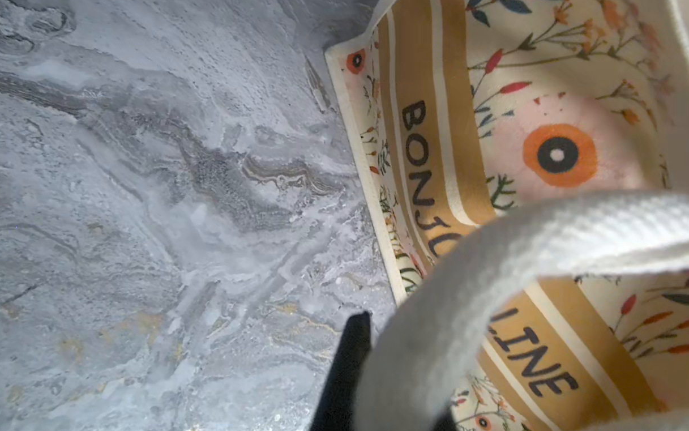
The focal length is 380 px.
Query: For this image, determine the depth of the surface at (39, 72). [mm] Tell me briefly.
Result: Roughly 282 millimetres.
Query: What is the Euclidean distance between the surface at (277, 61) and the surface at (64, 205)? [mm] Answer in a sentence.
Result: It's about 182 millimetres.
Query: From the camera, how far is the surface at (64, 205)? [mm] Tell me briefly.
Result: Roughly 289 millimetres from the viewpoint.
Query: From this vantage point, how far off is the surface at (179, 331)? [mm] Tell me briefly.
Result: Approximately 312 millimetres.
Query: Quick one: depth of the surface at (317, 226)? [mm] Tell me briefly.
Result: About 339 millimetres from the camera.
